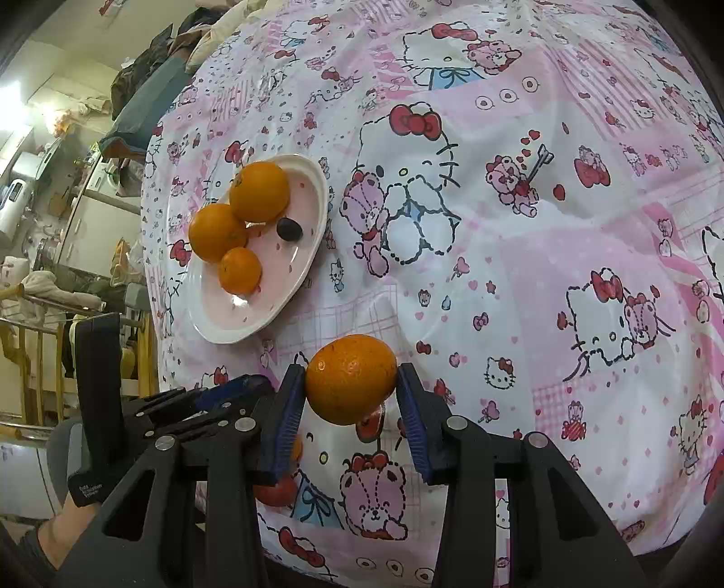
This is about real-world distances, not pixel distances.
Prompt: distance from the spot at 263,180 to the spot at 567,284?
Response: 0.246 m.

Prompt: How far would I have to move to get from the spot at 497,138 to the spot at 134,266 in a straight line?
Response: 2.172 m.

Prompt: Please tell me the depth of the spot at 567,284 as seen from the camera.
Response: 0.116 m.

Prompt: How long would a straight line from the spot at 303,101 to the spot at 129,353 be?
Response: 1.877 m.

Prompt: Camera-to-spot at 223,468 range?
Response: 0.056 m.

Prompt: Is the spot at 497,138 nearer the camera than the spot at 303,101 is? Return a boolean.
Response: True

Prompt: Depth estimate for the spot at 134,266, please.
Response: 1.548 m.

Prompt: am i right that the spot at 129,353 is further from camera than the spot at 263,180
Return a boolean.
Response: True

